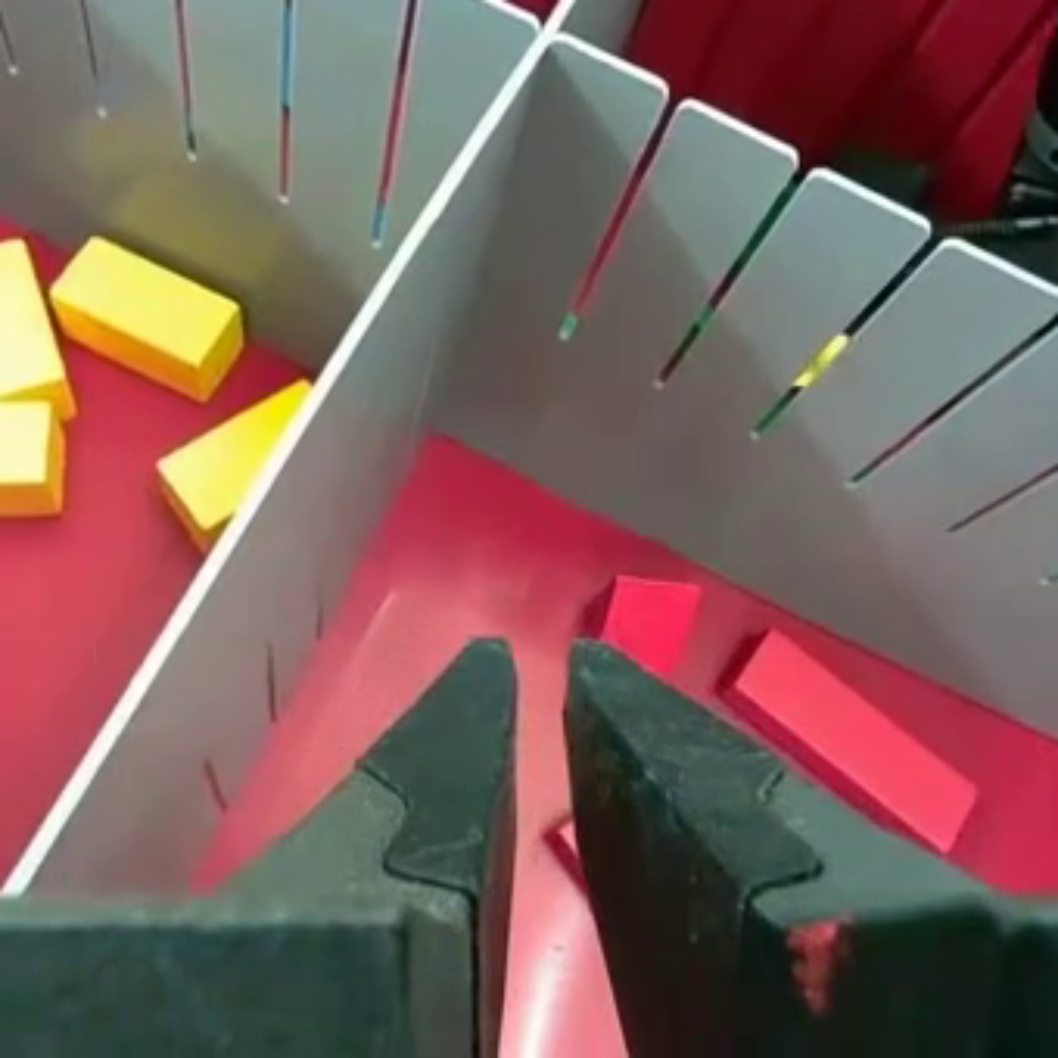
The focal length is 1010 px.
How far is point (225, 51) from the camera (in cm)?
28.0
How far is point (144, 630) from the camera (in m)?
0.348
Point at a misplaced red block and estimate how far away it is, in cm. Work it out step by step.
Position in the image: (795, 701)
Endpoints: (743, 663), (960, 831)
Apparent size = sqrt((960 - 743)^2 + (831 - 663)^2) = 274 px
Actual size ≈ 9.4 cm
Distance = focal length * actual size / apparent size = 1010 * 9.4 / 274 = 34.6 cm
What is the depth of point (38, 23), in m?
0.291
